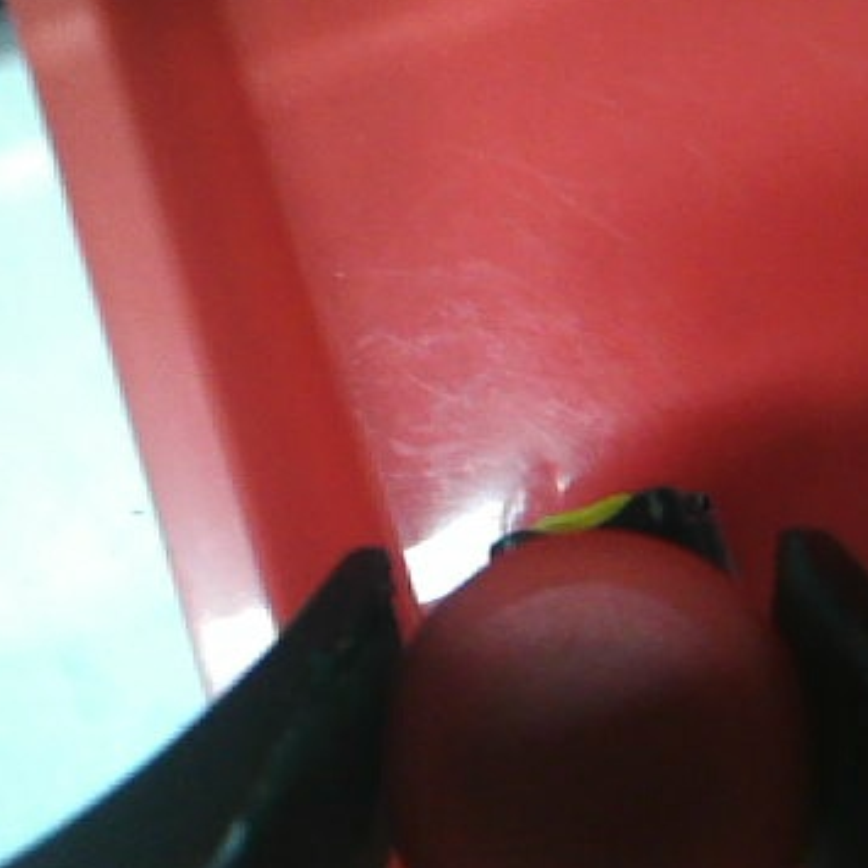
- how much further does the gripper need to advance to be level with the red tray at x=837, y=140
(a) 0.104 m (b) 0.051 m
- a
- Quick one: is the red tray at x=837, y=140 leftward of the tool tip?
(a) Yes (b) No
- b
